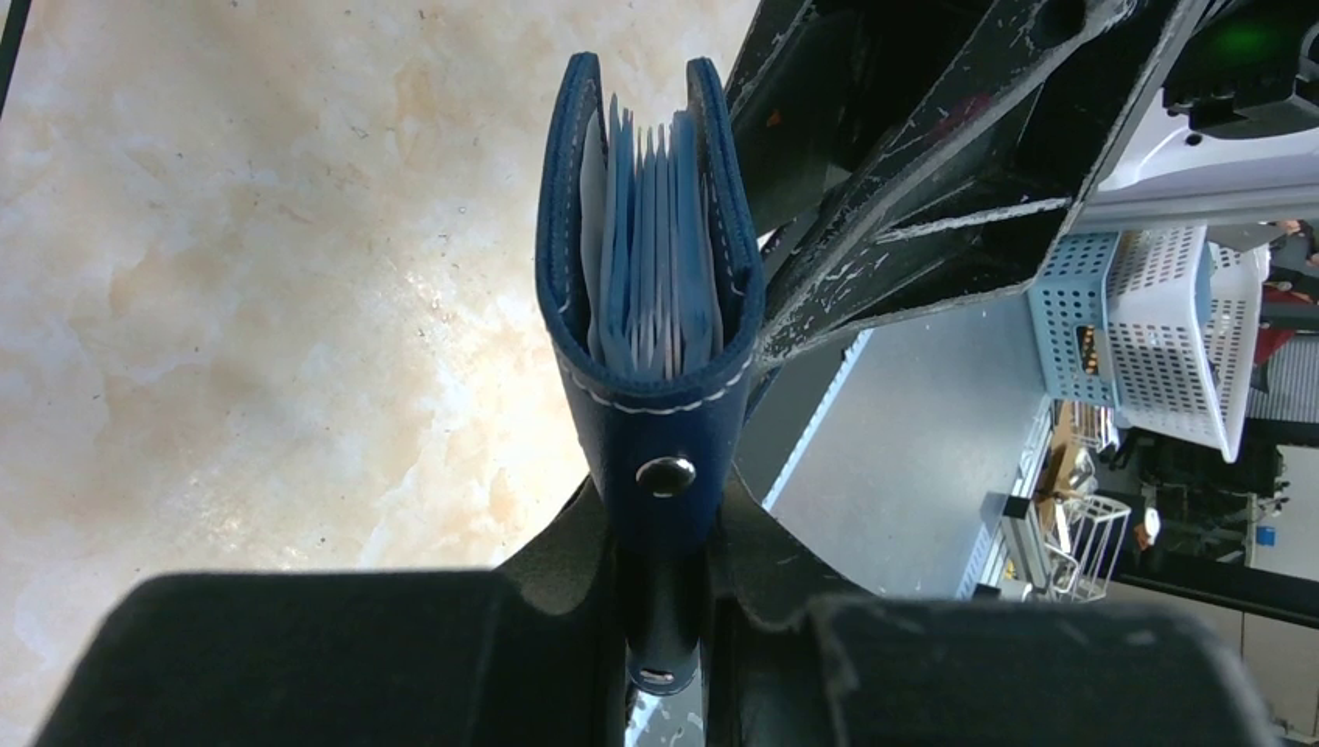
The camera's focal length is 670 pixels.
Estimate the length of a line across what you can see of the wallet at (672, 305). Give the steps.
Real size ≈ 2.5 cm
Edges: (540, 305), (764, 305)
Size in pixels = 764 − 540 = 224 px
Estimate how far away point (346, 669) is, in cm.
3.1
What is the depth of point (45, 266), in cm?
18.2
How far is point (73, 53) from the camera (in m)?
0.183
